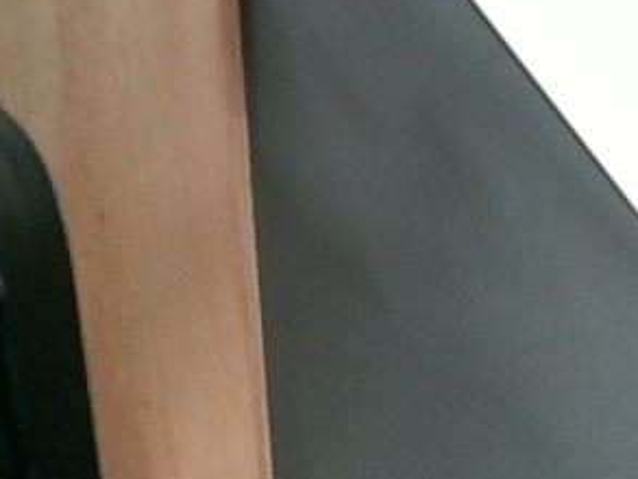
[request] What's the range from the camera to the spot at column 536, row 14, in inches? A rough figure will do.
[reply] Estimated at 13 in.
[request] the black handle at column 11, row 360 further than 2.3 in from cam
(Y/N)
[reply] Y
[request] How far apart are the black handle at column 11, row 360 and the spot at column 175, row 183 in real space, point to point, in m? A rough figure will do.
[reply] It's about 0.10 m.
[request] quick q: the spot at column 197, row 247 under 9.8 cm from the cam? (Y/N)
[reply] N
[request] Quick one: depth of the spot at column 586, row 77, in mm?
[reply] Estimated at 328 mm.
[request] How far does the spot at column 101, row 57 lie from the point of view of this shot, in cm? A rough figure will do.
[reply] I'd estimate 18 cm.
